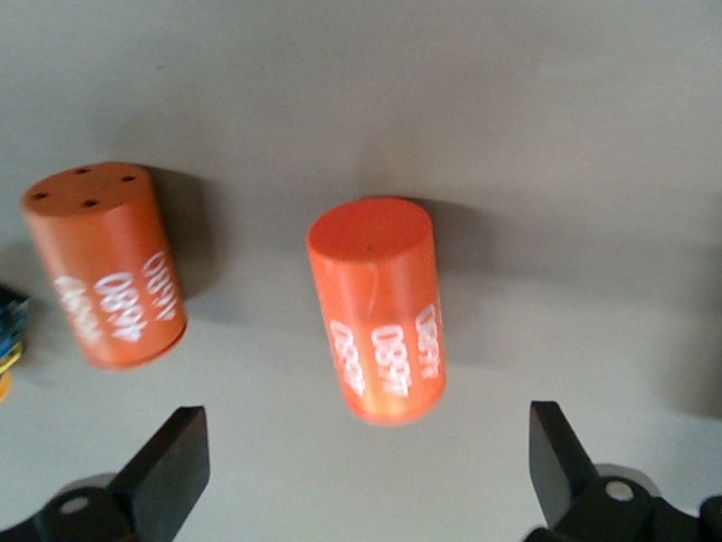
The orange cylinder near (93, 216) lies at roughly 0.20 meters from the camera.
